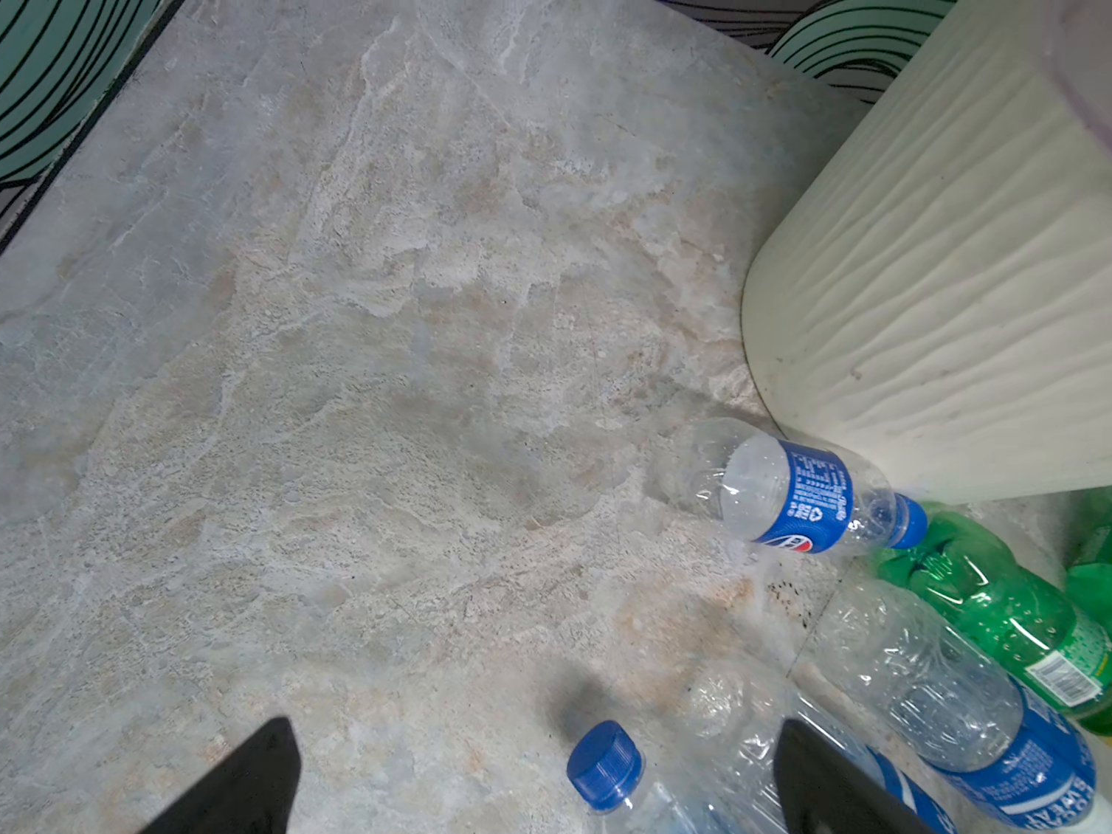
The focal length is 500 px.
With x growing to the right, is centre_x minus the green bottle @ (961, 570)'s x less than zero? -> yes
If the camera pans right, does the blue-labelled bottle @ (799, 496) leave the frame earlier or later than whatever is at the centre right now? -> later
